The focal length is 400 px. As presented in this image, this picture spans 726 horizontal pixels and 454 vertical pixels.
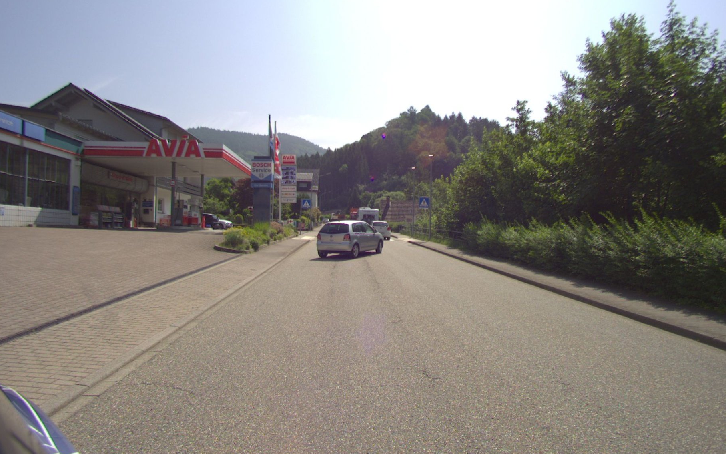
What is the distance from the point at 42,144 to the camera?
1928cm

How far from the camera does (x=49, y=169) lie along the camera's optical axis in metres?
21.9

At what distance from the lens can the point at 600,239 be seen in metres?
9.94

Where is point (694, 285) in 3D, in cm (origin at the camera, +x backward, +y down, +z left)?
(-744, 103, -607)

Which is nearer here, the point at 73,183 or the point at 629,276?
the point at 629,276

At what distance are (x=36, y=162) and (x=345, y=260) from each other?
61.8 feet

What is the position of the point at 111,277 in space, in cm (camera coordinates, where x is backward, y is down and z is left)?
(-803, 100, 511)

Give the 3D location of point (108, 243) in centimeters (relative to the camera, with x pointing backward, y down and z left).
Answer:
(-1304, 53, 842)

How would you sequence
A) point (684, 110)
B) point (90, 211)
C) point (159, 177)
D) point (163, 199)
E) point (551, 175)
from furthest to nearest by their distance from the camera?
1. point (163, 199)
2. point (159, 177)
3. point (90, 211)
4. point (551, 175)
5. point (684, 110)

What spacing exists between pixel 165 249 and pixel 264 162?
32.2 ft

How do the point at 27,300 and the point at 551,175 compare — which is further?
the point at 551,175

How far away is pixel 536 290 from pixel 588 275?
2690 mm

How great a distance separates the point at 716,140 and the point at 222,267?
12.7 metres

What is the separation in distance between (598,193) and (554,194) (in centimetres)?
266

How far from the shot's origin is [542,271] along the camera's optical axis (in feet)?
36.5

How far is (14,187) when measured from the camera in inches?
699

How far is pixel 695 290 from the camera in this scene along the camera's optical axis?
7468 mm

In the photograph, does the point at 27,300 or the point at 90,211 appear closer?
the point at 27,300

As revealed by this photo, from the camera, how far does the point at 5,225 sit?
15158 millimetres

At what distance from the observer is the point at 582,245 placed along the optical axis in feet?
34.7

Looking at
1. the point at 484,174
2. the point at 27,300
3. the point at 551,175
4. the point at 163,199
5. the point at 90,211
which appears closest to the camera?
the point at 27,300

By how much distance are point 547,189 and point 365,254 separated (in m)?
7.82

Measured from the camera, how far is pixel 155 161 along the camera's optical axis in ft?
81.5
